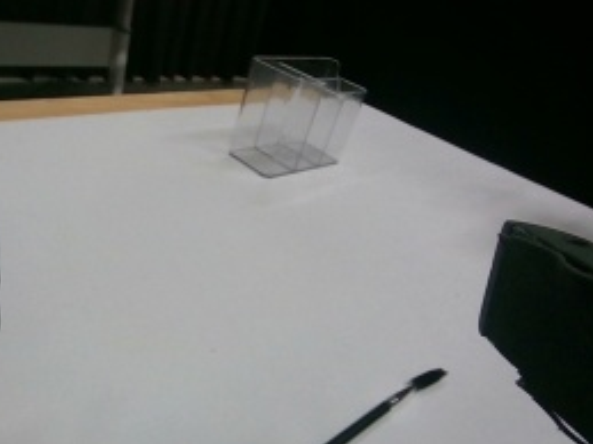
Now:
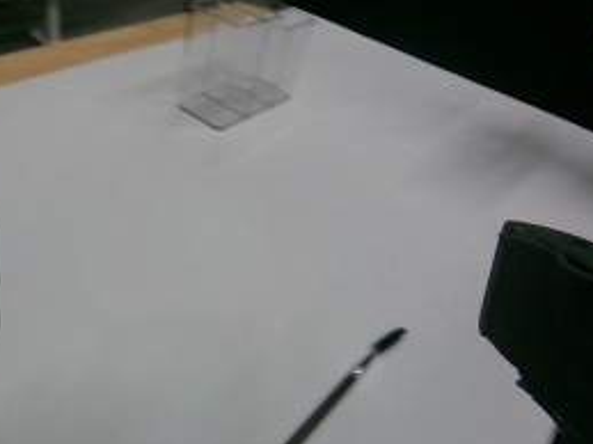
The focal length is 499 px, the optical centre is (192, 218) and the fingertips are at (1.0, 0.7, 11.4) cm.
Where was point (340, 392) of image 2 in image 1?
[372, 418]
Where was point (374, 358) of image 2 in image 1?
[410, 393]
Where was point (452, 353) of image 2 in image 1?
[494, 401]
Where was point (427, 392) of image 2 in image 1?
[466, 433]
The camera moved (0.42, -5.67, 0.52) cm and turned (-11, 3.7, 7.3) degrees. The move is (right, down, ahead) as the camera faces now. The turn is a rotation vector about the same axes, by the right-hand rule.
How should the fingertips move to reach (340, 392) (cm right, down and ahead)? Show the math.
Same point in image 1: (372, 418)
Lens distortion: small
Corrected for the turn = (372, 418) rotated by (11, -3.7, -7.3) degrees = (345, 291)
Disparity in y = 291 - 392 = -101 px
Pixels from centre = 291 - 218 = 73 px
Depth = (focal length * move down - pixels from centre * move ahead) / disparity = (499 * (-5.67) - 73 * 0.52) / (-101) = (-2829.33 - 37.96) / (-101) = -2867.29 / (-101) = 28.4 cm
Right of the camera = (x - centre x) * depth / focal length = (340 - 192) * 28.4 / 499 = 8.4 cm
Down from the camera = (y - centre y) * depth / focal length = (392 - 218) * 28.4 / 499 = 9.9 cm
Offset = (right, down, depth) - fingertips = (8.4, 9.9, 28.4) - (1.0, 0.7, 11.4) = (7.4, 9.2, 17.0) cm
Is that point where the fingertips would close? no
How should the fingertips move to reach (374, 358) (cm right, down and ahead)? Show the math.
Same point in image 1: (410, 393)
Lens distortion: small
Corrected for the turn = (410, 393) rotated by (11, -3.7, -7.3) degrees = (378, 263)
Disparity in y = 263 - 358 = -95 px
Pixels from centre = 263 - 218 = 45 px
Depth = (focal length * move down - pixels from centre * move ahead) / disparity = (499 * (-5.67) - 45 * 0.52) / (-95) = (-2829.33 - 23.4) / (-95) = -2852.73 / (-95) = 30.0 cm
Right of the camera = (x - centre x) * depth / focal length = (374 - 192) * 30.0 / 499 = 10.9 cm
Down from the camera = (y - centre y) * depth / focal length = (358 - 218) * 30.0 / 499 = 8.4 cm
Offset = (right, down, depth) - fingertips = (10.9, 8.4, 30.0) - (1.0, 0.7, 11.4) = (9.9, 7.7, 18.6) cm
Is that point where the fingertips would close? no
